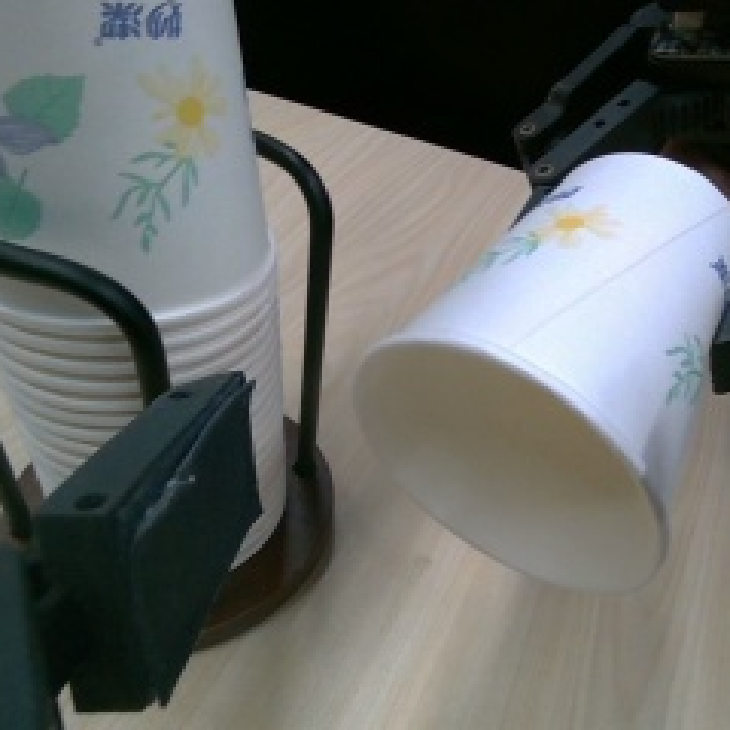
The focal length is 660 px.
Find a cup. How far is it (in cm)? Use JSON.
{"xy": [527, 393], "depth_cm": 10.4}
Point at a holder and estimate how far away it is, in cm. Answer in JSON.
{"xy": [287, 564], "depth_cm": 21.5}
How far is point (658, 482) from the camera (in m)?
0.109
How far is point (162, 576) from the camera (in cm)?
6.9
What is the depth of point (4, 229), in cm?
12.8
